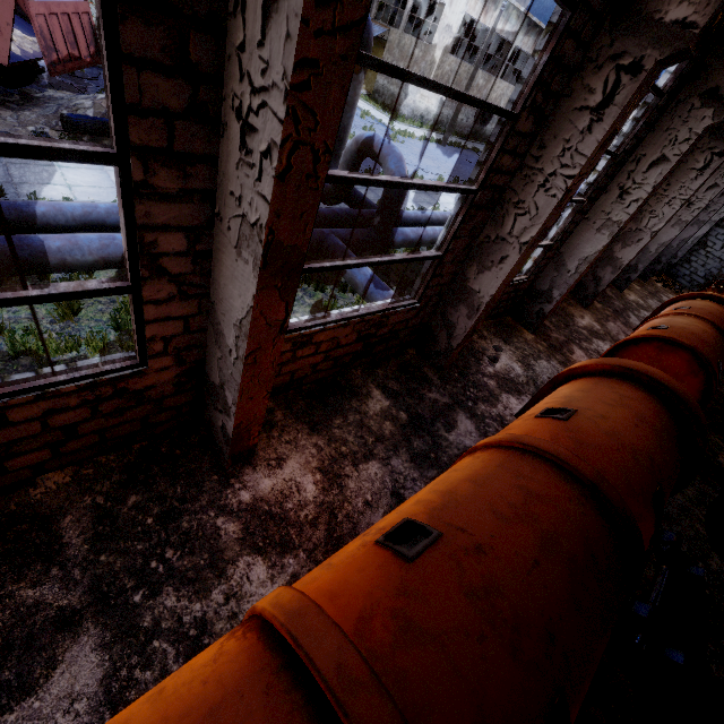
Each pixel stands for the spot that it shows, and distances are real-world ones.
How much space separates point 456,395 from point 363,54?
5.82 m

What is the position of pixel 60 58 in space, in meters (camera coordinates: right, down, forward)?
(-7.93, -7.99, 9.52)

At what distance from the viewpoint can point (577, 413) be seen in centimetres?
474

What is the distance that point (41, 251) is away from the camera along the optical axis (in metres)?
5.31

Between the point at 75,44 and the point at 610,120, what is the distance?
1371 cm

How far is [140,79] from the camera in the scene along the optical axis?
2.22m

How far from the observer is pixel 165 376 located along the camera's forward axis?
160 inches

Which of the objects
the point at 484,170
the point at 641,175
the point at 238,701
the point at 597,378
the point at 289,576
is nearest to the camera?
the point at 238,701

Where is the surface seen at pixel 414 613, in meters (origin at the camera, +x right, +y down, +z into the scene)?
(0.34, 1.63, 2.34)

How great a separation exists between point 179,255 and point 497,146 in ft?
14.2

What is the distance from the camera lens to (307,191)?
8.34 feet

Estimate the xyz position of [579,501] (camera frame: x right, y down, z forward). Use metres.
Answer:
(2.06, 1.32, 3.42)

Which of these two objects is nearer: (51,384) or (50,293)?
(50,293)

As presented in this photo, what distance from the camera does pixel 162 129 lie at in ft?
8.07

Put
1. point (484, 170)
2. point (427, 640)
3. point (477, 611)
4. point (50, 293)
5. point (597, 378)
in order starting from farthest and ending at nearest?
point (597, 378) > point (484, 170) > point (50, 293) > point (477, 611) > point (427, 640)

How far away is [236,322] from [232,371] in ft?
2.06

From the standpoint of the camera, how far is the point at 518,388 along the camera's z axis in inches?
323

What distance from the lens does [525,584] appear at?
8.75 ft

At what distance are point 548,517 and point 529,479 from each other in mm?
425

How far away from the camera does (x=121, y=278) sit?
3.13 metres

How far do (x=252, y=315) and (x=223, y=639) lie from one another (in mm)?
2367

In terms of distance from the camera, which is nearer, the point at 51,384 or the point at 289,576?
the point at 51,384

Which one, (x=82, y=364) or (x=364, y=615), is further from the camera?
(x=82, y=364)
